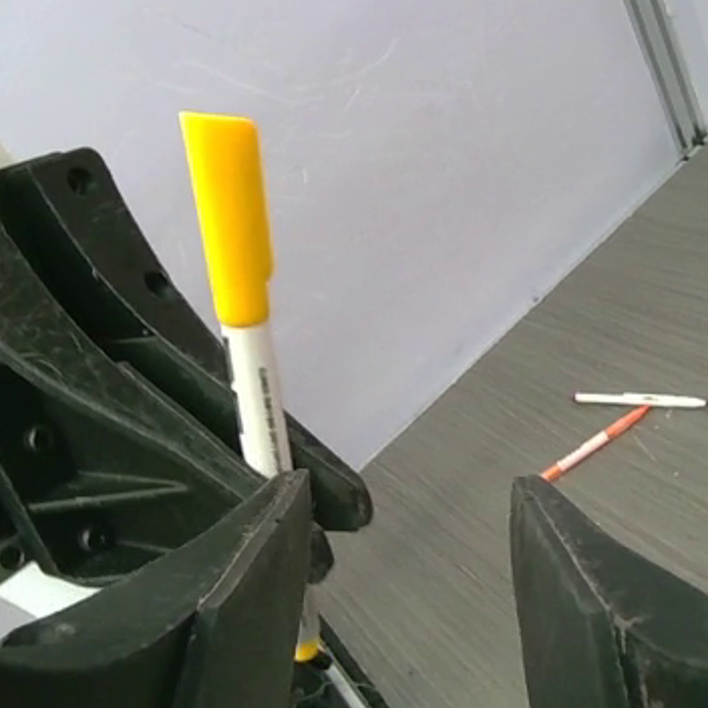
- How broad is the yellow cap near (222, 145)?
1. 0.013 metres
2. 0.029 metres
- 1. 0.013 metres
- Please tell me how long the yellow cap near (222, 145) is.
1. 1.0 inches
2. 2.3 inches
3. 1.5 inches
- 3. 1.5 inches
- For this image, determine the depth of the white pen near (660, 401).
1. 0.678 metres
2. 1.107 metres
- 1. 0.678 metres
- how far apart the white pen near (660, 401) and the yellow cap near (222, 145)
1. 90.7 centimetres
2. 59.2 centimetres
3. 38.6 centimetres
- 2. 59.2 centimetres
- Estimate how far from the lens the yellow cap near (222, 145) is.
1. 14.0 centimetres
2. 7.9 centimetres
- 1. 14.0 centimetres
